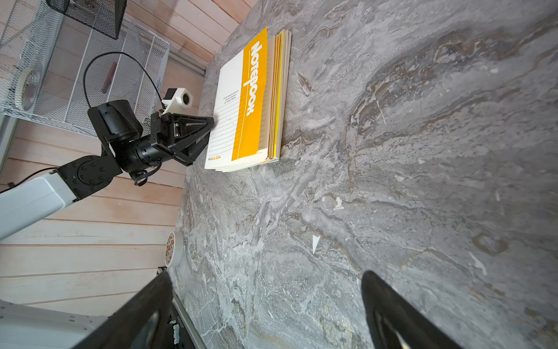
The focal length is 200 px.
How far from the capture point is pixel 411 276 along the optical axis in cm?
15.0

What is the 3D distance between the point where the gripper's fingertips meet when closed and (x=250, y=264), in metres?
0.229

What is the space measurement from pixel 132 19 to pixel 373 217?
858 mm

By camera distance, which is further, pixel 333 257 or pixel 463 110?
pixel 333 257

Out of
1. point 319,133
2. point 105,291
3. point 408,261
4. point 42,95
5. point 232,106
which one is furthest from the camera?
point 105,291

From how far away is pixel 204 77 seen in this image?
73.4 cm

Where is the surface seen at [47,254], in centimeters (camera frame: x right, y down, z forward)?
(-59.2, 20.8, 52.2)

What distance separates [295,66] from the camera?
315 mm

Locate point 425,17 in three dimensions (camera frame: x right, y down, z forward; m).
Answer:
(0.145, -0.133, 0.178)

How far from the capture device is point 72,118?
51.1 cm

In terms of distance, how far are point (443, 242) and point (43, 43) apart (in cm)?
86.2

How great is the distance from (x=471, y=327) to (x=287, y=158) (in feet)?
0.726

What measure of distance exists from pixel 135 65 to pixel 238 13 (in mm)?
344

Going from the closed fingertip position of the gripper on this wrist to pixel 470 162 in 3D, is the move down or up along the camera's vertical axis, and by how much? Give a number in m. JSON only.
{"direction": "up", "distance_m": 0.057}

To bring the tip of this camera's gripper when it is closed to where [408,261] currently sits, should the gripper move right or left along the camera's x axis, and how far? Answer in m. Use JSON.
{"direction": "right", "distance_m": 0.110}

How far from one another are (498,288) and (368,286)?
9.8 cm

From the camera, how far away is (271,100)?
1.001ft

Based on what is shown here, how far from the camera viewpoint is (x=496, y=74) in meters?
0.136

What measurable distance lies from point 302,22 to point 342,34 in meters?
0.104

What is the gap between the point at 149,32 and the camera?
1.997 ft

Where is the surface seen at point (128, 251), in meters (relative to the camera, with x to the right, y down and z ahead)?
(-0.453, 0.239, 0.634)

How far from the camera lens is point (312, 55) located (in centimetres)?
28.8

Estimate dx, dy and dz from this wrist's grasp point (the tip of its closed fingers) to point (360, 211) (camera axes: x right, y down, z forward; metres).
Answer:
(0.090, -0.015, 0.095)

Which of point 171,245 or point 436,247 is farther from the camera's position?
point 171,245

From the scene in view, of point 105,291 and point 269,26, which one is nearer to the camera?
point 269,26

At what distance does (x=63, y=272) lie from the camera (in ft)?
1.782

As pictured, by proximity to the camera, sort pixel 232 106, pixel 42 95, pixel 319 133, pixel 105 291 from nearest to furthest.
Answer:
pixel 319 133, pixel 232 106, pixel 42 95, pixel 105 291
